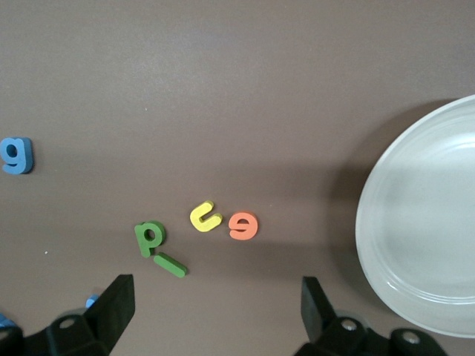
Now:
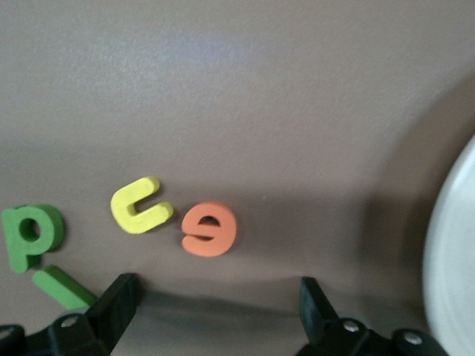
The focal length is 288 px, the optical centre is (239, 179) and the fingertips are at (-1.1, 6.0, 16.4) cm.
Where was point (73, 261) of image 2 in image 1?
[171, 249]
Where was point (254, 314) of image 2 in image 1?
[272, 269]
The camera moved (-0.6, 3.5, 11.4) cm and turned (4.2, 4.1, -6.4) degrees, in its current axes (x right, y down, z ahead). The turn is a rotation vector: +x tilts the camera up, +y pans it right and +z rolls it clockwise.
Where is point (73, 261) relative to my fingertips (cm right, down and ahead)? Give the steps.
Match in image 1: (171, 249)
Lens distortion: small
With the camera's turn undone = (171, 249) rotated by (-4.2, -4.1, 6.4) degrees = (138, 264)
Disparity in x = 138 - 73 = 65 px
Pixels from centre = 138 - 239 = -101 px
Depth = (focal length * move right - pixels from centre * move ahead) / disparity = (288 * (-0.6) - (-101) * 11.4) / 65 = (-172.8 - (-1151.4)) / 65 = 978.6 / 65 = 15.1 cm
Right of the camera ~ -8.9 cm
Down from the camera ~ 4.3 cm
Offset = (right, down, depth) - fingertips = (-8.9, 4.3, 15.1) - (-1.1, 6.0, 16.4) = (-7.8, -1.7, -1.3) cm
Is that point where the fingertips would close? no
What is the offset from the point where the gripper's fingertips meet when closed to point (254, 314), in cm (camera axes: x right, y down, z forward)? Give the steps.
Match in image 1: (272, 269)
Lens distortion: small
With the camera's turn undone = (272, 269) rotated by (-4.2, -4.1, 6.4) degrees = (240, 294)
Disparity in y = 294 - 314 = -20 px
Pixels from centre = 294 - 179 = 115 px
Depth = (focal length * move down - pixels from centre * move ahead) / disparity = (288 * 3.5 - 115 * 11.4) / (-20) = (1008 - 1311) / (-20) = -303 / (-20) = 15.2 cm
Right of the camera = (x - centre x) * depth / focal length = (254 - 239) * 15.2 / 288 = 0.8 cm
Down from the camera = (y - centre y) * depth / focal length = (314 - 179) * 15.2 / 288 = 7.1 cm
Offset = (right, down, depth) - fingertips = (0.8, 7.1, 15.2) - (-1.1, 6.0, 16.4) = (1.9, 1.1, -1.2) cm
Is that point where the fingertips would close? maybe
